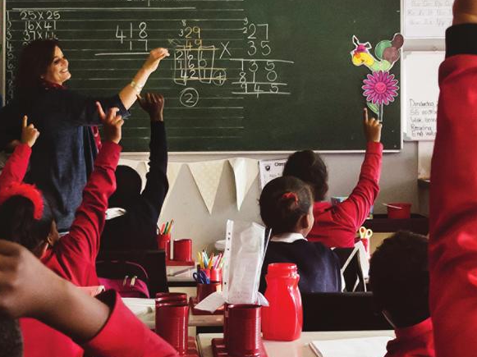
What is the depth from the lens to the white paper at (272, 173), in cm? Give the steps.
Edge pixels: (260, 159), (260, 190)
True size across the line of sight: about 18.1 cm
Size in the image = 190 - 159 = 31 px
Focal length: about 950 px
Distance = focal length * true size / size in the image = 950 * 18.1 / 31 = 554.7 cm
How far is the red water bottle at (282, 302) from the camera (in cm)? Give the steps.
Edge pixels: (282, 263), (282, 342)
True size across the line of sight: about 24.0 cm
Size in the image = 342 - 263 = 79 px
Distance = focal length * true size / size in the image = 950 * 24.0 / 79 = 288.6 cm
